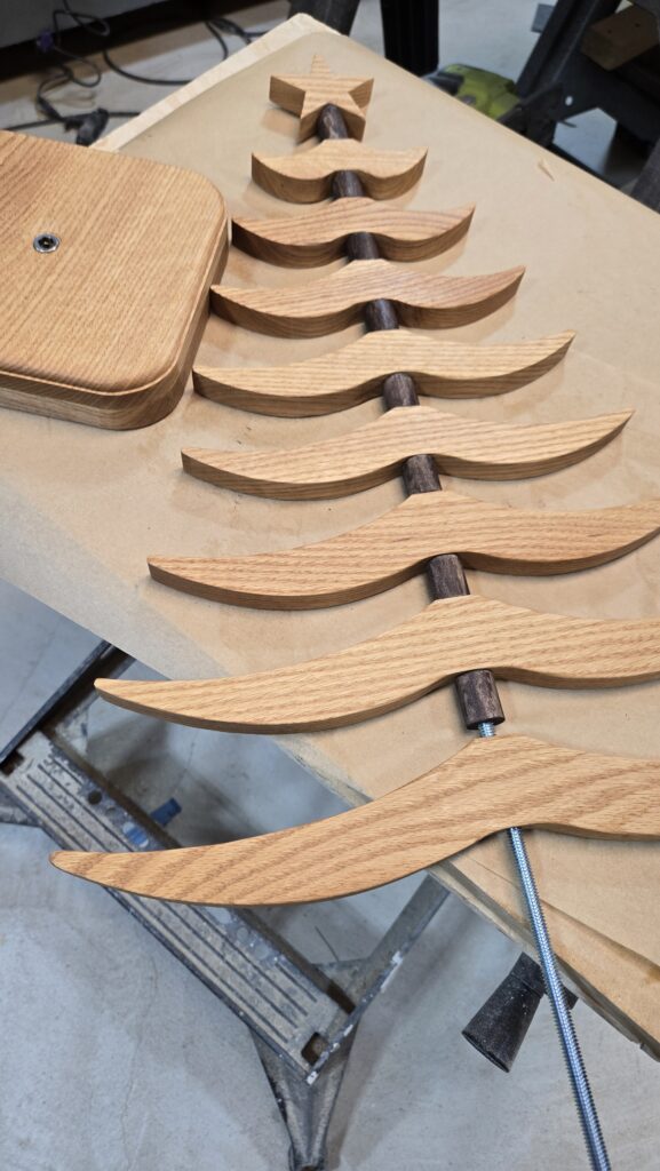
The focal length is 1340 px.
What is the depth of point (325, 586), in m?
0.771
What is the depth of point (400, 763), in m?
0.747
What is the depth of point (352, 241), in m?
0.921
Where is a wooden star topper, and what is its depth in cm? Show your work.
Position in the image: (321, 95)
Opposite edges: (271, 89), (368, 103)
Size in the image = √((368 - 271)² + (103 - 89)²) = 98 px
Physical size ≈ 7.5 cm
Depth = focal length × physical size / size in the image = 1340 × 7.5 / 98 = 102.6 cm
